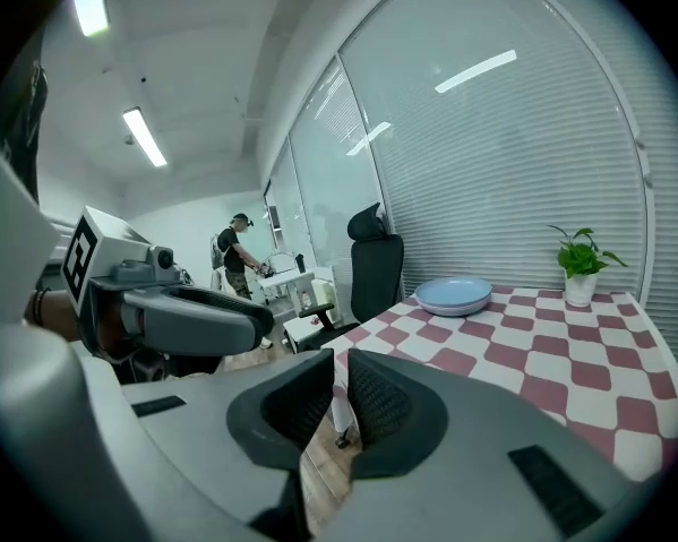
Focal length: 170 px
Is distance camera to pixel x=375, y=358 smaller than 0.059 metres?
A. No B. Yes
A. No
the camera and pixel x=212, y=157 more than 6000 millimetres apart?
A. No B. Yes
A. No
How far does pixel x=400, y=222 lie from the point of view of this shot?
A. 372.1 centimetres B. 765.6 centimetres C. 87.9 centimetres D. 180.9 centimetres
C. 87.9 centimetres
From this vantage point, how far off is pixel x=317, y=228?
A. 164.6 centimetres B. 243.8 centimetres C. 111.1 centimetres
A. 164.6 centimetres
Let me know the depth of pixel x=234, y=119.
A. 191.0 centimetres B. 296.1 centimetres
A. 191.0 centimetres
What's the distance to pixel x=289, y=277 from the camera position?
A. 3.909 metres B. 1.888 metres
B. 1.888 metres
